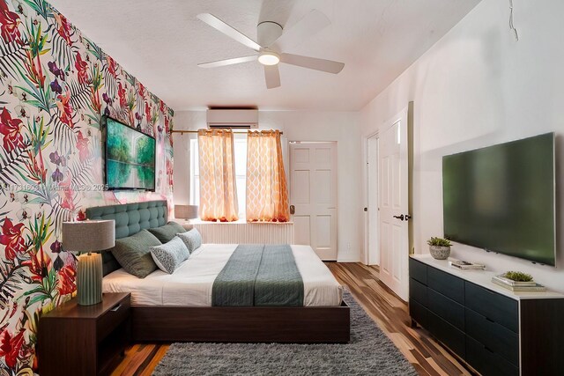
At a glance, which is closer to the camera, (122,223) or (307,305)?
(307,305)

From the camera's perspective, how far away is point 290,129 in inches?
208

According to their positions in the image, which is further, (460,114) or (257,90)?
(257,90)

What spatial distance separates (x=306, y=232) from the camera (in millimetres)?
5359

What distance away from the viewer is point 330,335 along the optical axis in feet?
8.18

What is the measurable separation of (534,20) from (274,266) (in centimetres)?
265

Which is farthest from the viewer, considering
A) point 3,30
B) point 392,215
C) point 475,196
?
point 392,215

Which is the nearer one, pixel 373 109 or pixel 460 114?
pixel 460 114

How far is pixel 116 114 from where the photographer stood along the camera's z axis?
3145mm

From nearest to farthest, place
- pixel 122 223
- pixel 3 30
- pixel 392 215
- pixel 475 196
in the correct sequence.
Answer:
1. pixel 3 30
2. pixel 475 196
3. pixel 122 223
4. pixel 392 215

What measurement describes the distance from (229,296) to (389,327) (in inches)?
59.8

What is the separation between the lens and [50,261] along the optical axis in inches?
84.4

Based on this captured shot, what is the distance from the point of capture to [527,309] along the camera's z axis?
64.8 inches

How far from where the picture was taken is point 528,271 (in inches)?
75.3

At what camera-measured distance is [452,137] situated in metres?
2.67

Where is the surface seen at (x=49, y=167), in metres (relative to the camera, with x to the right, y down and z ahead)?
(-1.62, -0.14, 2.14)

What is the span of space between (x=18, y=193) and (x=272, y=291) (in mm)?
1845

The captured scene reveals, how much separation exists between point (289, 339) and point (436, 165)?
2.04 meters

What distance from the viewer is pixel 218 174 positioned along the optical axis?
500 centimetres

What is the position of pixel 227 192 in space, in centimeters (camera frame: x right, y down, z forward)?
(-88, 7, 500)

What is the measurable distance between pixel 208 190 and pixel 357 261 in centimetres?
280

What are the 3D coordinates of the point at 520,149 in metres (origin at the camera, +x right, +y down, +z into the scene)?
(1.46, -0.24, 1.88)

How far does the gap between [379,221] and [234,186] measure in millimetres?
2310
